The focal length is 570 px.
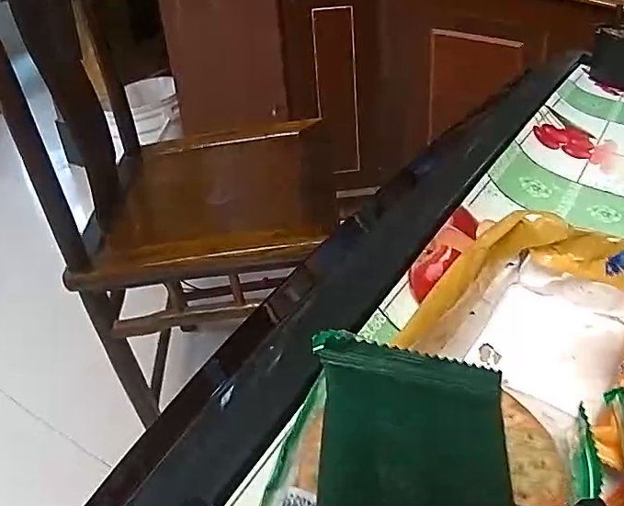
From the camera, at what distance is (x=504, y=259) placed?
0.24 meters

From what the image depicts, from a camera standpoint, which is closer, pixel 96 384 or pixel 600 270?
pixel 600 270

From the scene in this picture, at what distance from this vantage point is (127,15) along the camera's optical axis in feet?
5.97

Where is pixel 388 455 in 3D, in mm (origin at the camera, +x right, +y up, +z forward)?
(17, -46, 123)

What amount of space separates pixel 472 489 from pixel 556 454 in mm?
38

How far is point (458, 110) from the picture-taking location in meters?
1.37

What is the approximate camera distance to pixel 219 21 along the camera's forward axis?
55.19 inches

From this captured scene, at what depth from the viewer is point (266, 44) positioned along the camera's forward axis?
1371mm

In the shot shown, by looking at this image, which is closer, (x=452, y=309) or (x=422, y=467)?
(x=422, y=467)

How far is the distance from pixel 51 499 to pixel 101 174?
0.68m

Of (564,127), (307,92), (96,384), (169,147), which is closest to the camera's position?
(564,127)

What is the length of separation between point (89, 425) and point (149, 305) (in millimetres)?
409

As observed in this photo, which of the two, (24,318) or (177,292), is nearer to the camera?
(177,292)

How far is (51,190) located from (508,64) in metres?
1.01

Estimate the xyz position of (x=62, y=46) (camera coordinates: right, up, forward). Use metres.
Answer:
(-0.392, 0.333, 0.783)

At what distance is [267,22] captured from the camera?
52.46 inches

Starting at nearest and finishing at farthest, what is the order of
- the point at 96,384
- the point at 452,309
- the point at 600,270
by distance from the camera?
the point at 452,309
the point at 600,270
the point at 96,384

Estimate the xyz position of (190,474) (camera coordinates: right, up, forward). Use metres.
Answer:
(-0.047, -0.080, 0.196)

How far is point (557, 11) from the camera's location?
3.602ft

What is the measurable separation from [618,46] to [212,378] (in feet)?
1.64

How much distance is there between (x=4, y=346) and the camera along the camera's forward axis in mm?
1435

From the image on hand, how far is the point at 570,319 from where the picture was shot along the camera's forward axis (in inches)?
9.64

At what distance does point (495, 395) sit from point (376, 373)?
0.04 metres
